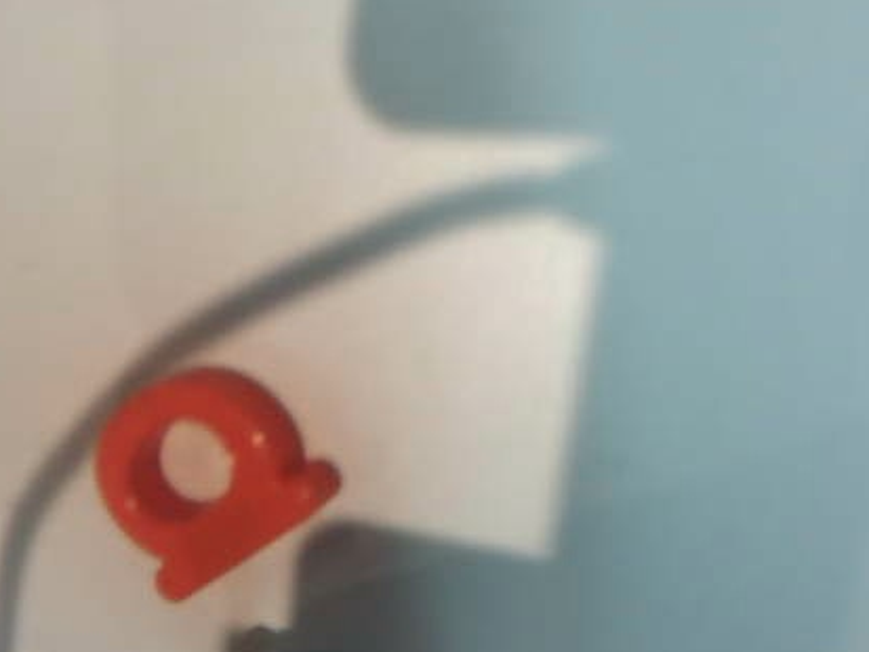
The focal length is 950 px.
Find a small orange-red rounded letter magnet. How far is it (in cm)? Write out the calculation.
Pixel: (278, 489)
Opposite edges: (151, 385), (259, 548)
Size in pixels = sqrt((259 - 151)^2 + (548 - 385)^2) = 196 px
Actual size: about 2.1 cm
Depth = focal length * actual size / size in pixels = 950 * 2.1 / 196 = 10.2 cm
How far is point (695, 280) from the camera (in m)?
0.081
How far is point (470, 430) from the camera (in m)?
0.091
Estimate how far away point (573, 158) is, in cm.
8.2
